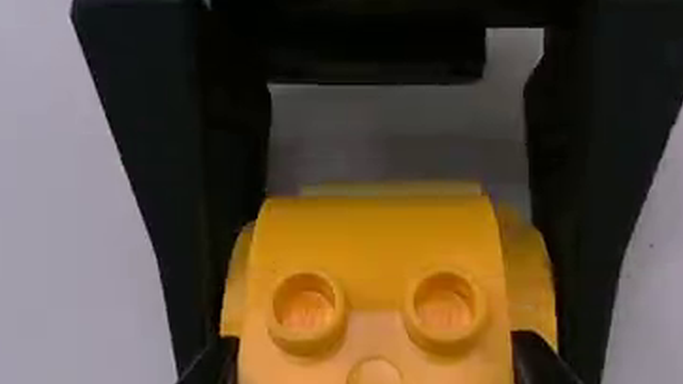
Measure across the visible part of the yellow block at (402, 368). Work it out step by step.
Physical size: about 3.2 cm
Edge pixels: (239, 367), (510, 369)
Size in pixels = sqrt((510 - 239)^2 + (369 - 367)^2) = 271 px
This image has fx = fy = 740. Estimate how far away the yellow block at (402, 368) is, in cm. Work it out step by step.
Depth = focal length * physical size / size in pixels = 740 * 3.2 / 271 = 8.7 cm
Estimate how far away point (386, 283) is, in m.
0.09
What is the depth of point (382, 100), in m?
0.19
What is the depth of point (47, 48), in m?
0.21
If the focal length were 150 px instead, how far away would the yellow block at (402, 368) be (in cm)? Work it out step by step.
Depth = focal length * physical size / size in pixels = 150 * 3.2 / 271 = 1.8 cm
